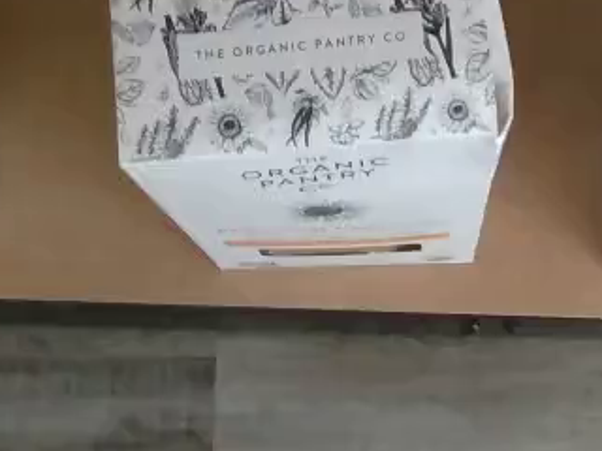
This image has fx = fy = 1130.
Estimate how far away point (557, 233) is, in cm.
53.3
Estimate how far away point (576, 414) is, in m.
0.59
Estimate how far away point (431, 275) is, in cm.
53.0
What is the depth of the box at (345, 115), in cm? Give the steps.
Actual size ~ 12.2 cm
Edge pixels: (120, 124), (511, 109)
Apparent size = sqrt((511 - 120)**2 + (124 - 109)**2) = 391 px
Depth = focal length * actual size / apparent size = 1130 * 12.2 / 391 = 35.3 cm
